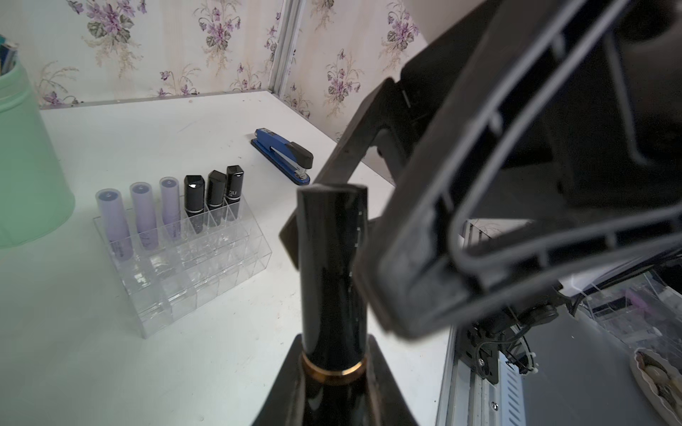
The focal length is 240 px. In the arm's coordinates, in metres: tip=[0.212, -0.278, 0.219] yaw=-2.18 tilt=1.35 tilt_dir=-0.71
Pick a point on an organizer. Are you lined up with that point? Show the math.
Organizer: pixel (221, 284)
Spot straight below the gripper: below the image
Error right in the image ≈ -0.066 m
Error up in the image ≈ 0.132 m
Image right, in the arm's axes = (cos(yaw), sin(yaw)) = (cos(-2.18), sin(-2.18)) = (-0.572, -0.820)
Image up, in the arm's axes = (-sin(yaw), cos(yaw)) = (0.820, -0.572)
Move = error right × image right + error up × image up = -0.066 × (-0.572, -0.820) + 0.132 × (0.820, -0.572) = (0.146, -0.021) m
New position = tip + move = (0.212, -0.278) + (0.146, -0.021) = (0.358, -0.299) m
Distance to move = √(0.146² + (-0.021)²) = 0.148 m
Lined up (within 0.02 m)? 0.148 ≥ 0.02, so no
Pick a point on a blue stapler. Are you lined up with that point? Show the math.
Blue stapler: pixel (284, 154)
Spot straight below the gripper: below the image
Error right in the image ≈ -0.042 m
Error up in the image ≈ 0.407 m
Image right, in the arm's axes = (cos(yaw), sin(yaw)) = (cos(-2.18), sin(-2.18)) = (-0.572, -0.820)
Image up, in the arm's axes = (-sin(yaw), cos(yaw)) = (0.820, -0.572)
Move = error right × image right + error up × image up = -0.042 × (-0.572, -0.820) + 0.407 × (0.820, -0.572) = (0.358, -0.198) m
New position = tip + move = (0.212, -0.278) + (0.358, -0.198) = (0.570, -0.476) m
Distance to move = √(0.358² + (-0.198)²) = 0.409 m
Lined up (within 0.02 m)? 0.409 ≥ 0.02, so no
